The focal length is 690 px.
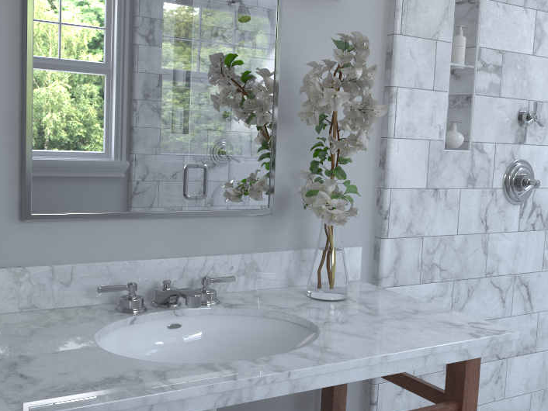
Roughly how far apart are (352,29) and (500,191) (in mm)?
2949

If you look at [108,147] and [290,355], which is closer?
[290,355]

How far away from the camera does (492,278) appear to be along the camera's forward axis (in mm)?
4496

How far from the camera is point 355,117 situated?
1778mm

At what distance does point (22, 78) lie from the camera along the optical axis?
162 centimetres

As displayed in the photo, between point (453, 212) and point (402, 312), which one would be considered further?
point (453, 212)

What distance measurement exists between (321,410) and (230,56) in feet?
3.66

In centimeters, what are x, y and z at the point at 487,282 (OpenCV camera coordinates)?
(139, 50, 450)

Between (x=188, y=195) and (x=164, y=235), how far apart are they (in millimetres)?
127

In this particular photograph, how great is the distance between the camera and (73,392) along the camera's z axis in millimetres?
1173

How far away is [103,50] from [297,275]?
861 mm

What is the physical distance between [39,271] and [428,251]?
3.48 m

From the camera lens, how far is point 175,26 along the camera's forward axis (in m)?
1.78

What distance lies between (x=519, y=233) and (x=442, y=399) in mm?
3097

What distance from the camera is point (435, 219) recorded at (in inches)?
189

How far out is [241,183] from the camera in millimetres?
1931

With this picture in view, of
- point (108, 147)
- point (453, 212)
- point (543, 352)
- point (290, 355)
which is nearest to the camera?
point (290, 355)

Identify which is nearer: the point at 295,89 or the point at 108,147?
the point at 108,147

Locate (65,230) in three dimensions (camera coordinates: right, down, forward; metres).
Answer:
(-0.52, 0.06, 1.71)

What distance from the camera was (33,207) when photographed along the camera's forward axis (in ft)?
5.37

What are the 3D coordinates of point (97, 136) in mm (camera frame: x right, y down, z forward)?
(-436, -170, 1701)

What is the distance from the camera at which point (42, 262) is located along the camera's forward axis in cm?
169

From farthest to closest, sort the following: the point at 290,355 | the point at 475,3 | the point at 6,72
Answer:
the point at 475,3 > the point at 6,72 > the point at 290,355
